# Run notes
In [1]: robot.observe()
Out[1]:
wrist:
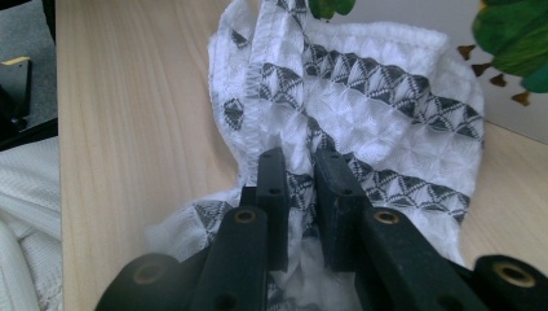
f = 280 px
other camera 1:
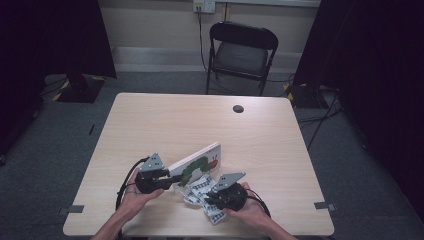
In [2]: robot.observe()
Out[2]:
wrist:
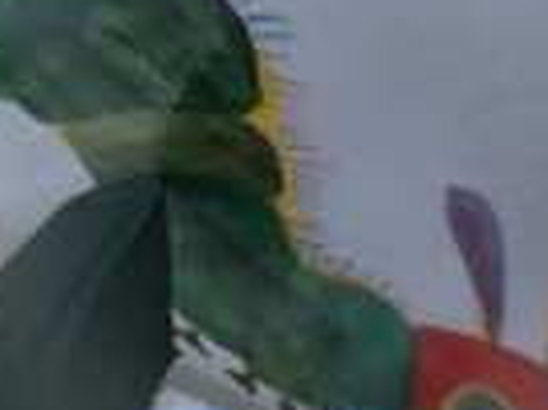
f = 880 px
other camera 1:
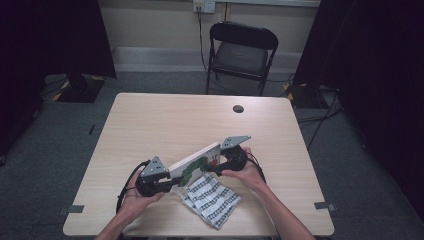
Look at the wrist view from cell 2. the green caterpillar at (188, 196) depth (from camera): 9 cm
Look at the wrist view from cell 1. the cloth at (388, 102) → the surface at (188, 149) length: 9 cm
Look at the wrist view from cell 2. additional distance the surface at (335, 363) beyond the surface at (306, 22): 5 cm
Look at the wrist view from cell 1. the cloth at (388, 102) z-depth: 9 cm
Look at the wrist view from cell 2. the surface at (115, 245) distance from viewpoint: 8 cm
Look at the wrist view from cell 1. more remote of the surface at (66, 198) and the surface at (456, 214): The surface at (66, 198)
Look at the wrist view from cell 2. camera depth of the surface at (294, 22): 6 cm
